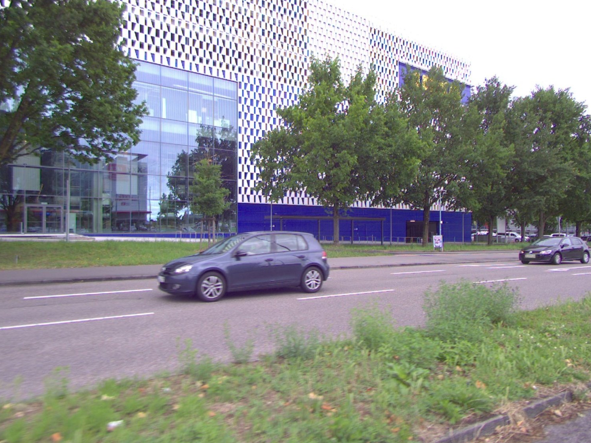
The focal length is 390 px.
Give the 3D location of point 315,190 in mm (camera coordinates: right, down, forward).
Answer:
(1645, -2548, 33127)

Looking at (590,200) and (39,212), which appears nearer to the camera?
(39,212)

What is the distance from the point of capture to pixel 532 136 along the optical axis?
43.8m

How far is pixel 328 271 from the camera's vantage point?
9726mm

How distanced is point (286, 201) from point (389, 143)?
628 inches

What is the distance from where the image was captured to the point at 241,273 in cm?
844

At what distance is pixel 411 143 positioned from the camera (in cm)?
2800

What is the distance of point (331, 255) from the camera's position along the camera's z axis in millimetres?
9791

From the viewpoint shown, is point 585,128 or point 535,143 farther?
point 585,128

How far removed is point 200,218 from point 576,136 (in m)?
50.6

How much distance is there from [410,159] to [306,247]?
20412 mm

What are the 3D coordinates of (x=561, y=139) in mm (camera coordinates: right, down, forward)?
(31352, -9338, 47995)

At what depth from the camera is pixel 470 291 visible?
5023 millimetres

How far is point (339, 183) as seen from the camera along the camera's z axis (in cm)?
2963

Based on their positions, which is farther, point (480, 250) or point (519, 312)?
point (480, 250)

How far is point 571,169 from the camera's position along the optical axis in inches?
1839

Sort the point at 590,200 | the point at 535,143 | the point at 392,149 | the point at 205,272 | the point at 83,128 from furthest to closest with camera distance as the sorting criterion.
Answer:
1. the point at 590,200
2. the point at 535,143
3. the point at 392,149
4. the point at 83,128
5. the point at 205,272

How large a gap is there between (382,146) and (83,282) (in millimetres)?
27074

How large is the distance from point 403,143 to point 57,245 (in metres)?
22.6

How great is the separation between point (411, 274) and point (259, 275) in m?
6.69

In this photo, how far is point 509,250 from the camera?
30.7 meters

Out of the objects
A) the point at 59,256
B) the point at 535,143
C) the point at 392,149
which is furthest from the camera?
the point at 535,143

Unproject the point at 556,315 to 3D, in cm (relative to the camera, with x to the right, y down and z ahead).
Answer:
(395, 138, 614)
